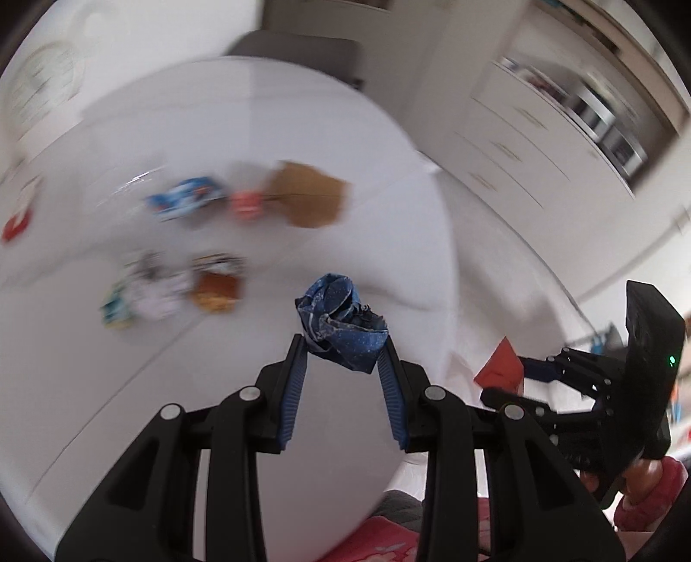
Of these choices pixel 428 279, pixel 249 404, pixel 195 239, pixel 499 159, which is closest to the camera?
pixel 249 404

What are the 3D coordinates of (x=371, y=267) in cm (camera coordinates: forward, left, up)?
(30.0, -3.5, 1.6)

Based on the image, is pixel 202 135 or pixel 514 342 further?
pixel 514 342

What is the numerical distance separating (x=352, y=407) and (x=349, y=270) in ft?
0.473

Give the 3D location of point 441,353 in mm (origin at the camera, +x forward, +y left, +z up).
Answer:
(270, -110, -79)

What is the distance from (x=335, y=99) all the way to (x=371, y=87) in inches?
62.59

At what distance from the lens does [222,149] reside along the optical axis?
343 millimetres

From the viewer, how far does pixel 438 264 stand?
12.83 inches

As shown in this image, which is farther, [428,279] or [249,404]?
[428,279]

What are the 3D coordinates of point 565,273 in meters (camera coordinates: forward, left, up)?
(1.453, -1.669, 0.057)

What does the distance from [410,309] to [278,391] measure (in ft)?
0.754

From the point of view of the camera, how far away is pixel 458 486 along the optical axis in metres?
0.041

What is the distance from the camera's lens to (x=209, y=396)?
0.655 ft

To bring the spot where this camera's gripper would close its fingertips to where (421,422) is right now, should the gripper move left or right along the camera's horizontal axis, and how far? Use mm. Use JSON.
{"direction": "right", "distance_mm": 24}

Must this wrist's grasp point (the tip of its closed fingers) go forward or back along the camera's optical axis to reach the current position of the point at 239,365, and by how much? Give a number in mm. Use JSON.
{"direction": "forward", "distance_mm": 90}

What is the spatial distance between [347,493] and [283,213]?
30.9cm

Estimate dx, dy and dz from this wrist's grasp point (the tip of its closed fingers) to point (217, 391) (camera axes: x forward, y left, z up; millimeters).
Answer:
(74, 109, -62)

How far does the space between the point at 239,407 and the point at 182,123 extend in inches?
20.24

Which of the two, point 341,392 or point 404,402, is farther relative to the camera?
point 341,392

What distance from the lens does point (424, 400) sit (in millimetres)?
73

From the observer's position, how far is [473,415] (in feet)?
0.224

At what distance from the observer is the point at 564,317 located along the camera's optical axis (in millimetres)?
1422

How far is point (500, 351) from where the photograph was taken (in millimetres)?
179

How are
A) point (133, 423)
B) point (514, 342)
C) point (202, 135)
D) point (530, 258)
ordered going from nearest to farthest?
point (133, 423), point (202, 135), point (514, 342), point (530, 258)

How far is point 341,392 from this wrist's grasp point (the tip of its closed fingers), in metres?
0.119

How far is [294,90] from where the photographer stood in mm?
482

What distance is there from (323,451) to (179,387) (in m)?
0.141
